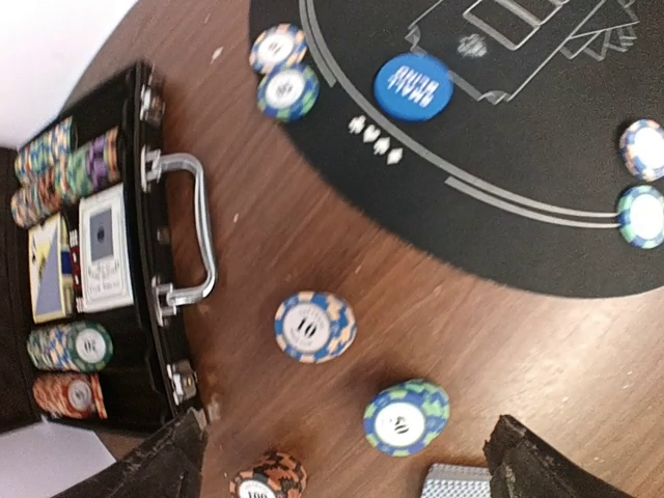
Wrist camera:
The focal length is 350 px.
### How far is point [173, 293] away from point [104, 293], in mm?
69

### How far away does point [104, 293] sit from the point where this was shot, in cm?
22.3

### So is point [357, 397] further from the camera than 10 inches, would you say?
No.

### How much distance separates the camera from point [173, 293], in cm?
21.4

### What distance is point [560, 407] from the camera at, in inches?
7.2

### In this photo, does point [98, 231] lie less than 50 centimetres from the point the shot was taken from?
Yes.

